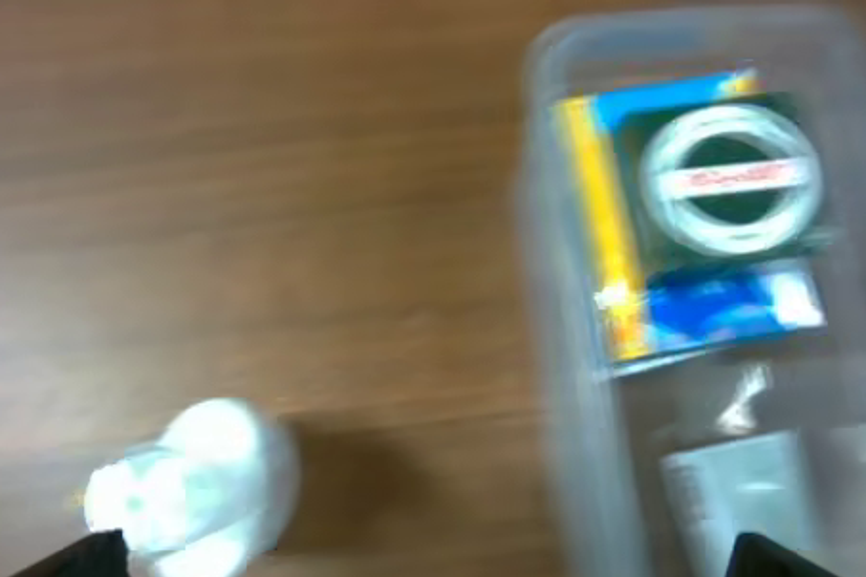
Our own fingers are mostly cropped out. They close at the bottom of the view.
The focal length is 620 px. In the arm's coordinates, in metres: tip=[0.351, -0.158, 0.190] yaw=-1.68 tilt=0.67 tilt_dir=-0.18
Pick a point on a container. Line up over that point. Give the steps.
Container: at (570, 440)
Spot straight below the gripper: (405, 507)
Gap right in the picture ≈ 0.080 m
Gap up in the picture ≈ 0.031 m
Picture right, in the arm's axes = (cos(yaw), sin(yaw)) = (cos(-1.68), sin(-1.68)) = (-0.109, -0.994)
Picture up, in the arm's axes = (-sin(yaw), cos(yaw)) = (0.994, -0.109)
Move = gap right × picture right + gap up × picture up = 0.080 × (-0.109, -0.994) + 0.031 × (0.994, -0.109) = (0.022, -0.083) m
Goal = tip + move = (0.351, -0.158) + (0.022, -0.083) = (0.373, -0.241) m
Length of the move = √(0.022² + (-0.083)²) = 0.086 m
Lined up before the move (within 0.02 m)? 0.086 ≥ 0.02, so no
